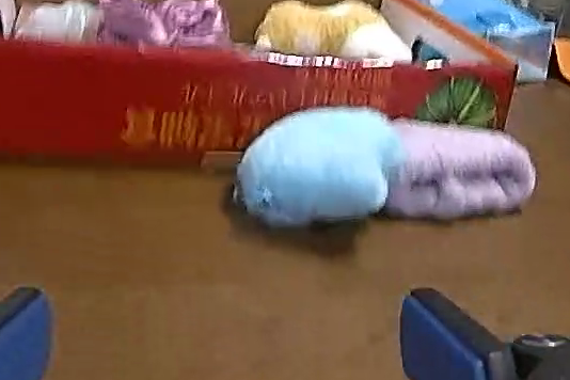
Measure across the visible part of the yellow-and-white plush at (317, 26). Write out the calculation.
True size ≈ 10.2 cm
Edges: (262, 22), (395, 33)
Size in pixels = √((395 - 262)² + (33 - 22)²) = 133 px
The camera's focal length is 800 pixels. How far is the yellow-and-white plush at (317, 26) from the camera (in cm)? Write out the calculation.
Distance from the camera = focal length × true size / size in pixels = 800 × 10.2 / 133 = 61.4 cm
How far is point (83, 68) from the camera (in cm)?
41.8
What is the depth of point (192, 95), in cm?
43.5
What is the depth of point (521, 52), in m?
0.679
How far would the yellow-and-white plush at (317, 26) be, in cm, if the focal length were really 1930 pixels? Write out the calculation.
Distance from the camera = focal length × true size / size in pixels = 1930 × 10.2 / 133 = 148.0 cm
